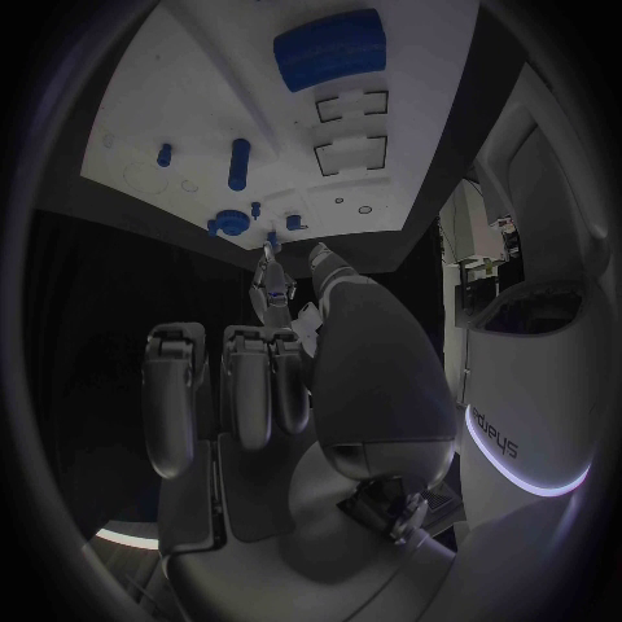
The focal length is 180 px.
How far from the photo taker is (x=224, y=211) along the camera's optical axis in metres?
0.25

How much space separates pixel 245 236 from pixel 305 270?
1.153 feet

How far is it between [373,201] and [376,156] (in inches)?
4.35

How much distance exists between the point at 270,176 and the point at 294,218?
0.09 metres

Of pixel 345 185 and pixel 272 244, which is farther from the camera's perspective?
pixel 272 244

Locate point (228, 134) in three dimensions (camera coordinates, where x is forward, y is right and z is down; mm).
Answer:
(114, -68, -123)

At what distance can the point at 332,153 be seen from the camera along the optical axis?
0.460ft

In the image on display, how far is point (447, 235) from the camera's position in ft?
4.54

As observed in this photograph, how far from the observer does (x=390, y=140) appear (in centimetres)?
13.3

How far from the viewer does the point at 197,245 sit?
0.39 metres

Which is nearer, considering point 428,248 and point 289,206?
point 289,206

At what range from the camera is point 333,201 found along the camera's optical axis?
247 millimetres

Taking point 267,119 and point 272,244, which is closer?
point 267,119

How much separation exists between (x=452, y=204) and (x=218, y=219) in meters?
1.95

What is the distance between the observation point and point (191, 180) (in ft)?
0.56

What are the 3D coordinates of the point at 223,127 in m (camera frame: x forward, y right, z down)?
(0.106, -0.070, -0.123)

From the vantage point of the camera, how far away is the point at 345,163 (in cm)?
15.2

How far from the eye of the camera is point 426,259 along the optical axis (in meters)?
1.37

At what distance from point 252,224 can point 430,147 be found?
0.30 m

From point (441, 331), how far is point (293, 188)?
5.684 feet

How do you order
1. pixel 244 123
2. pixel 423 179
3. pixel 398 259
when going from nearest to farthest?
1. pixel 244 123
2. pixel 423 179
3. pixel 398 259

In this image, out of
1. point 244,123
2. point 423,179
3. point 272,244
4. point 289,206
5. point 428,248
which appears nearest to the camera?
point 244,123

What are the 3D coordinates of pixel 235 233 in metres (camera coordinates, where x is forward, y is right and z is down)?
(0.295, -0.130, -0.112)
